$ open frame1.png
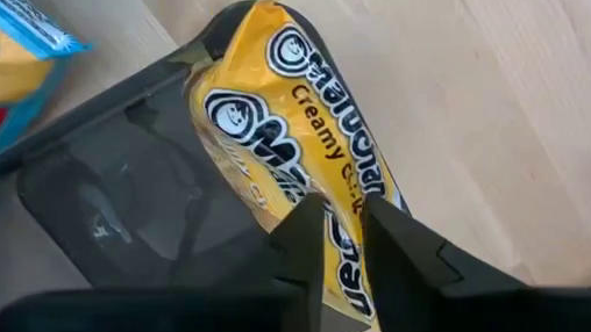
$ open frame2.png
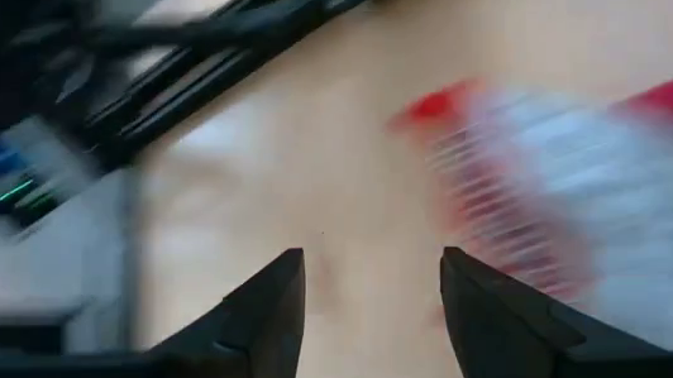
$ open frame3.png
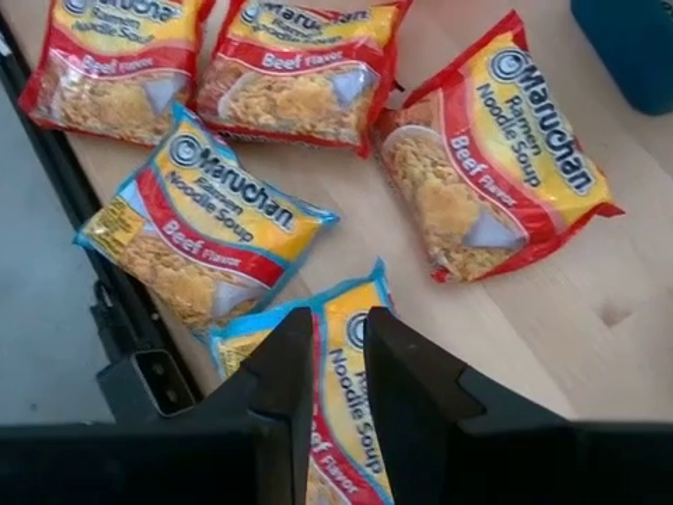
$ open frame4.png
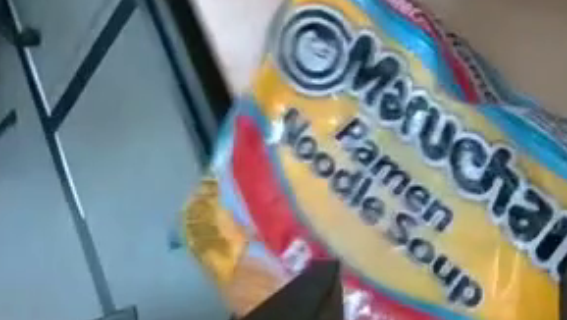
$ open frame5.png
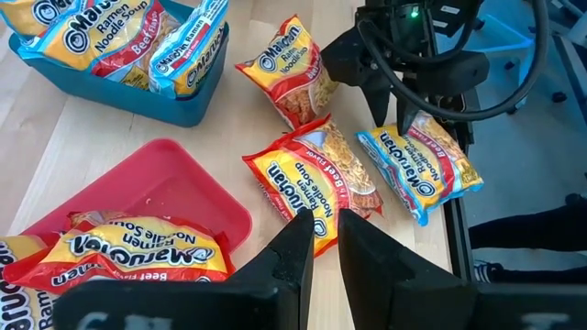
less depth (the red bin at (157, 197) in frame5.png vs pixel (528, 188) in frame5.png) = red bin at (157, 197) in frame5.png
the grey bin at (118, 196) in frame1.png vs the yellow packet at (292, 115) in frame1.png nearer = yellow packet
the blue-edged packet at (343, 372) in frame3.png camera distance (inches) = 10
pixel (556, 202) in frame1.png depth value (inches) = 9
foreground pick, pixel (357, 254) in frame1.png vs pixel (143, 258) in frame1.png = pixel (357, 254) in frame1.png
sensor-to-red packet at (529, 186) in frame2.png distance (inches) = 9
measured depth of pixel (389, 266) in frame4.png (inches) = 6
